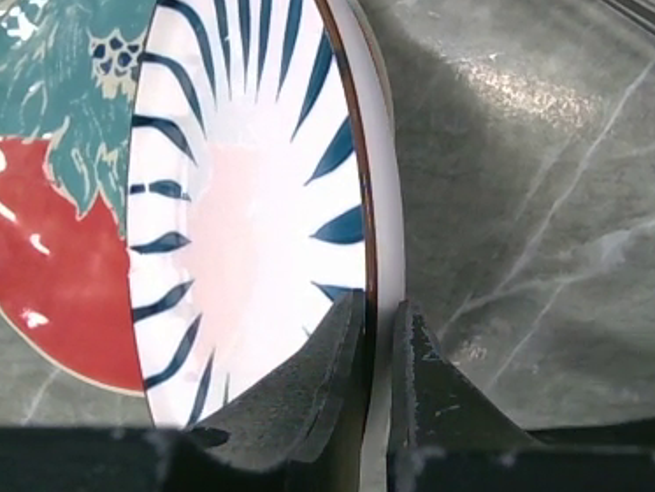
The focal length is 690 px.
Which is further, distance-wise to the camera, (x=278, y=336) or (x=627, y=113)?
(x=627, y=113)

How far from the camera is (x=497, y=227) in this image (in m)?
0.282

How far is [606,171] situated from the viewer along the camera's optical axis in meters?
0.264

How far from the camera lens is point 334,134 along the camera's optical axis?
0.610 feet

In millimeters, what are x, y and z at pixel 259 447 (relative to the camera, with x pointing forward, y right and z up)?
(74, -7, -21)

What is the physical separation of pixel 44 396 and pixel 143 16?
200 mm

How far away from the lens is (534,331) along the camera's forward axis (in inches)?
11.04

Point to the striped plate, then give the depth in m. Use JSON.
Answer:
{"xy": [248, 211], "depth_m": 0.230}

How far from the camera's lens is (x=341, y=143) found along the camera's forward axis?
0.600ft

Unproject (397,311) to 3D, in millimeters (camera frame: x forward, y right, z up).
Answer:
(133, 14, -13)

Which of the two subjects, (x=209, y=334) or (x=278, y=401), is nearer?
(x=278, y=401)

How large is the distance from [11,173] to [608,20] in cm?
27.2

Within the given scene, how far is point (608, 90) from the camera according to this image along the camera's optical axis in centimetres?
26.1

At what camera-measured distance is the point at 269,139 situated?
0.217 meters

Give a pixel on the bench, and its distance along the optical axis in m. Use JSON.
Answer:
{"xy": [643, 194], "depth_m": 0.260}

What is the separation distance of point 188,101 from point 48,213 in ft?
0.381

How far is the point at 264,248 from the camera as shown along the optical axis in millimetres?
221

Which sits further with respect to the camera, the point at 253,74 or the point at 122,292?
the point at 122,292

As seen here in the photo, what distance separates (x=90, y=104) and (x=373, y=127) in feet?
0.690
